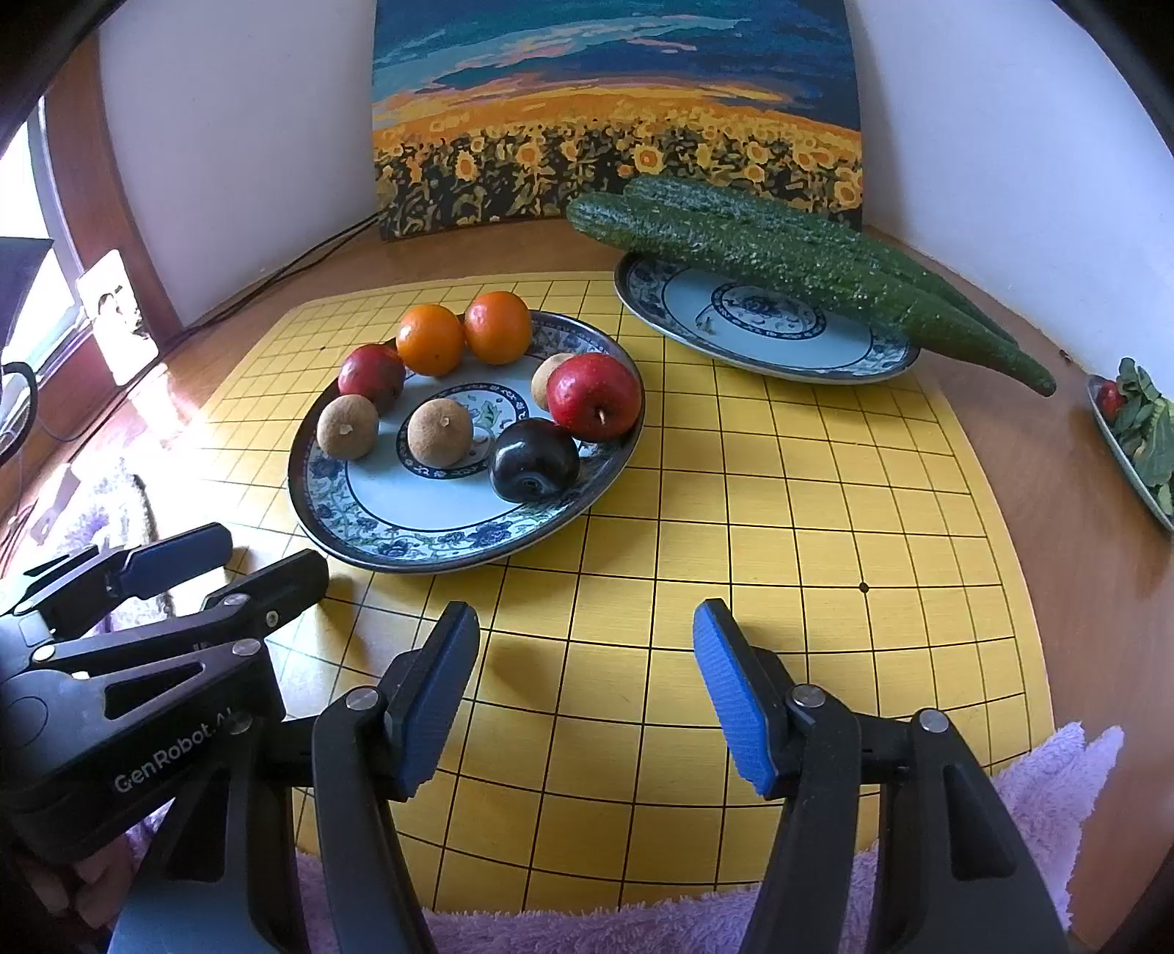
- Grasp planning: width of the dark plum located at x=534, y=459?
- Probably around 2.8 cm.
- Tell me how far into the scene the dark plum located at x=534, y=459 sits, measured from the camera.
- The camera is 13.6 cm from the dark plum located at x=534, y=459.
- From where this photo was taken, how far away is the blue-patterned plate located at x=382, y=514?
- Depth: 15.2 cm.
